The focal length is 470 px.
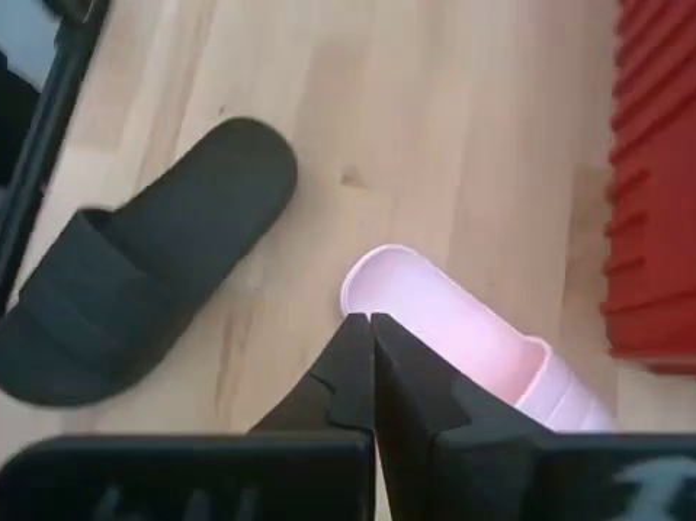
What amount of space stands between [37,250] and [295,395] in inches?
15.63

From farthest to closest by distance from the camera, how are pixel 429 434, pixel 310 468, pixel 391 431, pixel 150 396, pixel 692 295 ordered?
pixel 150 396 > pixel 692 295 > pixel 391 431 > pixel 429 434 > pixel 310 468

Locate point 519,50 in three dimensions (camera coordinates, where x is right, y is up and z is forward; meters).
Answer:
(0.153, 0.188, 0.423)

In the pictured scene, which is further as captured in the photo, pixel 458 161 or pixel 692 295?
pixel 458 161

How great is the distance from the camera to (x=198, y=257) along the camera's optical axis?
345mm

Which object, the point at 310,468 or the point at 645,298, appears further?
the point at 645,298

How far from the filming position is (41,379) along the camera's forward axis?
323 mm

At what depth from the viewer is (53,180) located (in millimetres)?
387

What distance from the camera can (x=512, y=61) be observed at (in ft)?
1.38

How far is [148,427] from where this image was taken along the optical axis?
1.140ft

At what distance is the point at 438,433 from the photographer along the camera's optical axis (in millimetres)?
62

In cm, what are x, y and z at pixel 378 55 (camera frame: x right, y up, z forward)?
(2.7, 18.2, 41.8)

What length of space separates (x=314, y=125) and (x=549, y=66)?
0.22m

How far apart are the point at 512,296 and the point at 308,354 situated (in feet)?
0.55

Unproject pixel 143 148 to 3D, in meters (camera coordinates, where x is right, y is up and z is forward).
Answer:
(-0.176, 0.096, 0.395)

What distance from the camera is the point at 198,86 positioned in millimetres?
408

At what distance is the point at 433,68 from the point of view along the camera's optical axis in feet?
1.37

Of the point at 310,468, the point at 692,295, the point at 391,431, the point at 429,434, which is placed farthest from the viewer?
the point at 692,295

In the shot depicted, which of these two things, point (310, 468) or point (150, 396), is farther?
point (150, 396)

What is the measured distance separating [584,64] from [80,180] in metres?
0.45

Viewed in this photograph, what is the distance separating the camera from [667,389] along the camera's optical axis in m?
0.37

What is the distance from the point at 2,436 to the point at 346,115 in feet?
1.22

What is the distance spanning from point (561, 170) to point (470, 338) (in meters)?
0.17
